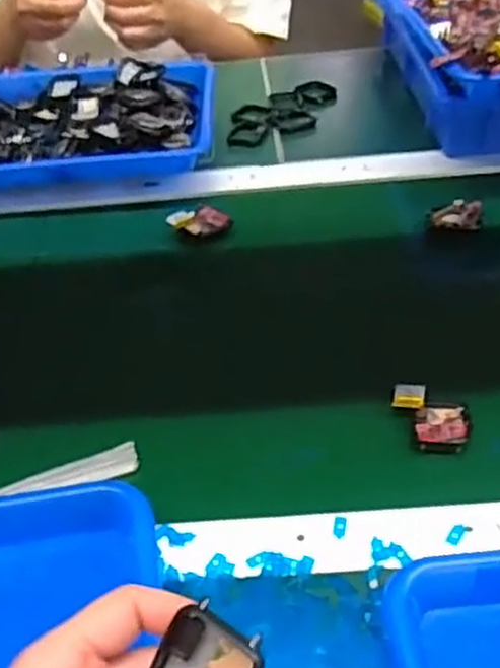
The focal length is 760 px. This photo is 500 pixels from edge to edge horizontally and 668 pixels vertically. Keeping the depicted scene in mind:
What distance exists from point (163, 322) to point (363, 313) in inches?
7.50

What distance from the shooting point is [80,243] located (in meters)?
0.706

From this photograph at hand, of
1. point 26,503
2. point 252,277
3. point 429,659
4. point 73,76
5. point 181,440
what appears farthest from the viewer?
point 73,76

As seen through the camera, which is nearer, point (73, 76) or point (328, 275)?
point (328, 275)

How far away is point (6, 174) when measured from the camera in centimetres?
74.8

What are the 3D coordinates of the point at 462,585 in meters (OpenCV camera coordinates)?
(0.112, 0.132, 0.389)

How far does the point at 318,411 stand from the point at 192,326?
228 millimetres

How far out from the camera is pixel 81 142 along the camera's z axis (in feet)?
2.475

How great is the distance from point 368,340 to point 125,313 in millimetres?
233

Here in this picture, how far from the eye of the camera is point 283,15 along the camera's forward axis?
3.623 ft

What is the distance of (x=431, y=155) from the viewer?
0.776 meters

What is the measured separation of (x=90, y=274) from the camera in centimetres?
69.4

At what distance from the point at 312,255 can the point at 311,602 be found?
15.60 inches

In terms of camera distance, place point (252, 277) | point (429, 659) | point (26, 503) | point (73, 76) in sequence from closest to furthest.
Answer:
point (429, 659) < point (26, 503) < point (252, 277) < point (73, 76)

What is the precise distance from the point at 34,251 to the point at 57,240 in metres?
0.024

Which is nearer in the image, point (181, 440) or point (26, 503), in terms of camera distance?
point (26, 503)

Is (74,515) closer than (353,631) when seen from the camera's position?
No

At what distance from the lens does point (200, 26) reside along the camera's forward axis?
3.199ft

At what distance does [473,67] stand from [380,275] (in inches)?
7.41

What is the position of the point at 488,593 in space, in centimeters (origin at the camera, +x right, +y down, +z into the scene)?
(12.5, 13.6, 38.8)

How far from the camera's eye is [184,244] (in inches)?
28.20

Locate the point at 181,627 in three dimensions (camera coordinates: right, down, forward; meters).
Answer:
(-0.025, 0.108, 0.265)

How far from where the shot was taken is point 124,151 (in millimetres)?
762
